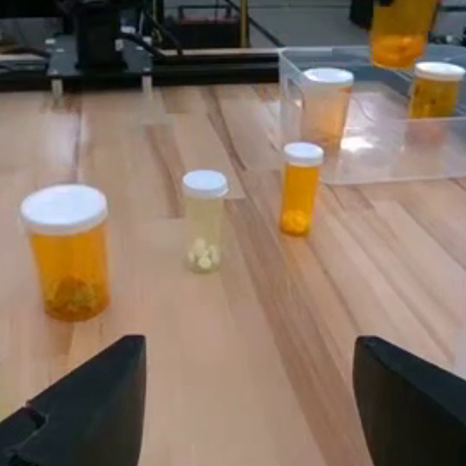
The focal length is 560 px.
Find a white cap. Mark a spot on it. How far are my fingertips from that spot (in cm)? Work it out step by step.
Where the fingertips would meet: at (260, 355), depth ≈ 10.9 cm
White cap: at (64, 208), depth ≈ 29.9 cm
Ahead = object depth - fingertip depth = 29.9 - 10.9 = 19.0 cm
Right of the fingertips ≈ -8.6 cm
Down from the fingertips ≈ -4.6 cm
Distance = sqrt(ahead^2 + right^2 + down^2) = sqrt(19.0^2 + (-8.6)^2 + (-4.6)^2) = 21.4 cm
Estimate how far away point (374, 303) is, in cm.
34.5
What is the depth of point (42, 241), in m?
0.296
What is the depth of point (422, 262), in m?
0.384
